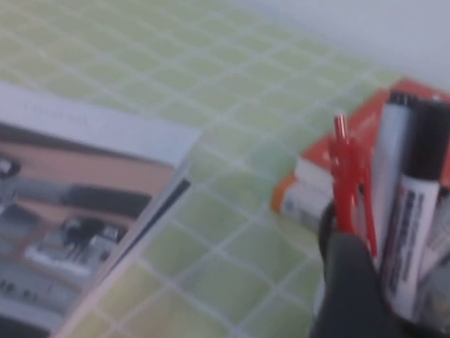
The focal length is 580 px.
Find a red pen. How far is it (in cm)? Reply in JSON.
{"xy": [350, 159], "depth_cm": 24.1}
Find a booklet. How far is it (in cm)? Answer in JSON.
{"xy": [54, 183], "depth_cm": 35.9}
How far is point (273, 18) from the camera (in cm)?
70.2
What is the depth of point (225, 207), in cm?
40.4
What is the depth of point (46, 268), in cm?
30.2
